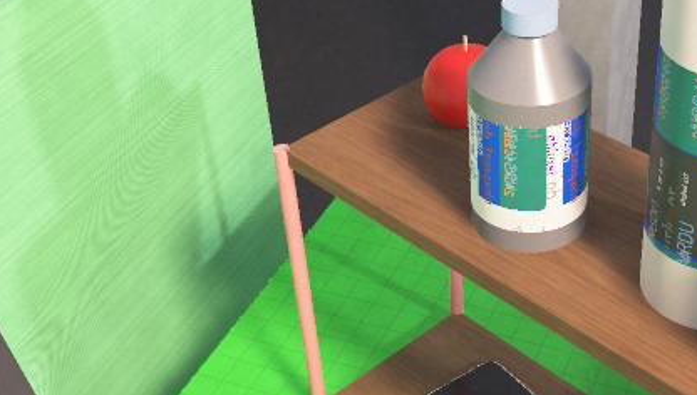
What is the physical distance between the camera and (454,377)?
89.7cm

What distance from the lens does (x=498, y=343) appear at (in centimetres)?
92.4

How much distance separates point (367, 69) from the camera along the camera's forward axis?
9.244 feet

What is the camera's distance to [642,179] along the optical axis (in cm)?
67.5

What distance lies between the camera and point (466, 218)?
2.163ft

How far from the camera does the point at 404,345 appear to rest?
952 millimetres

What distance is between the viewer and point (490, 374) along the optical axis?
0.885m

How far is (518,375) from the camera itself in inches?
35.11

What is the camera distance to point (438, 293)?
3.292ft
